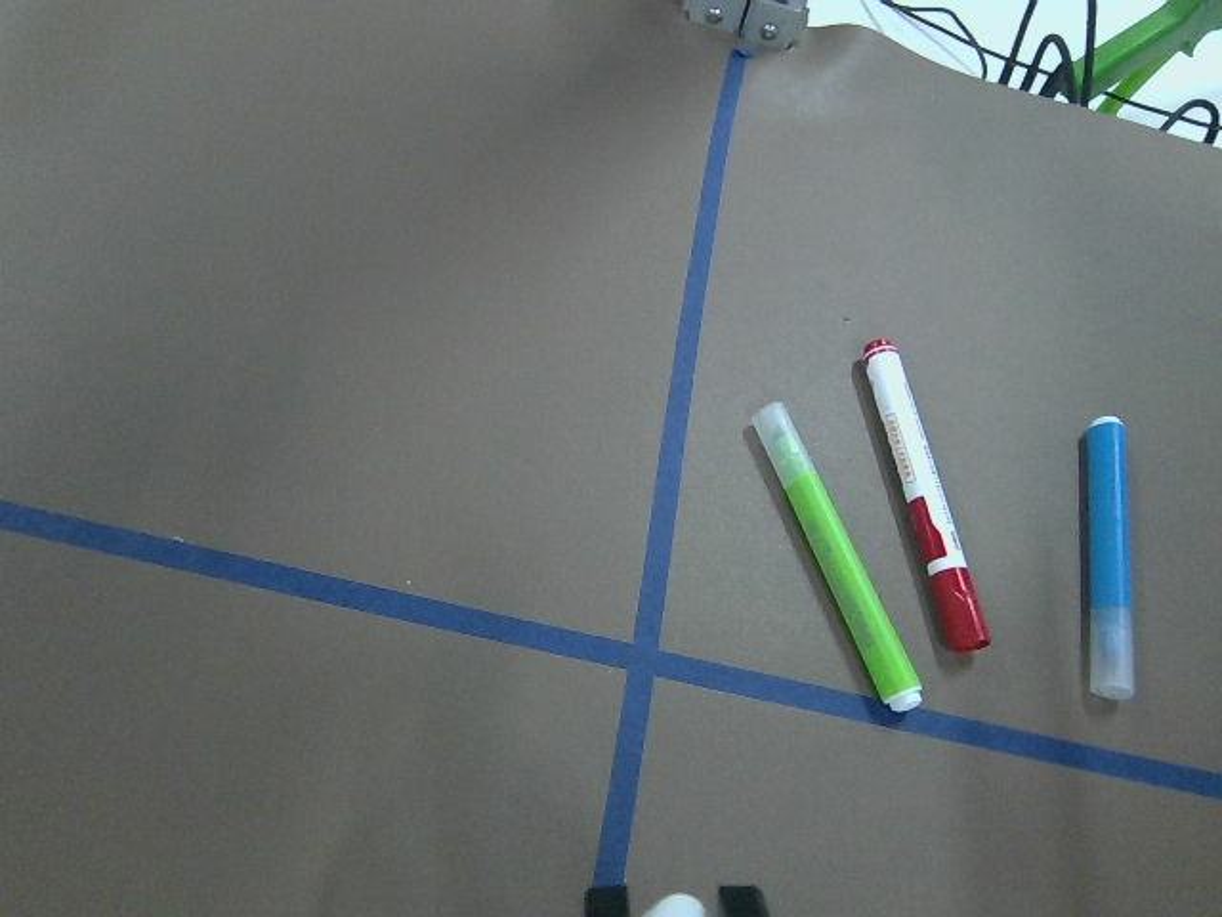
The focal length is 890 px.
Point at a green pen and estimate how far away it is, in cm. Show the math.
Position in the image: (875, 639)
Endpoints: (767, 407), (909, 710)
Span in pixels = √((909 − 767)² + (710 − 407)²) = 335 px
Physical span ≈ 13.3 cm
Depth = focal length × physical span ÷ span in pixels = 890 × 13.3 ÷ 335 = 35.3 cm
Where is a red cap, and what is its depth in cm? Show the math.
Position in the image: (965, 629)
Endpoints: (948, 570), (971, 649)
Span in pixels = √((971 − 948)² + (649 − 570)²) = 82 px
Physical span ≈ 3.1 cm
Depth = focal length × physical span ÷ span in pixels = 890 × 3.1 ÷ 82 = 33.6 cm
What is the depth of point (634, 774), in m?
0.305
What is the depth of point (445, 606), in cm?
32.1
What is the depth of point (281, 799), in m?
0.282
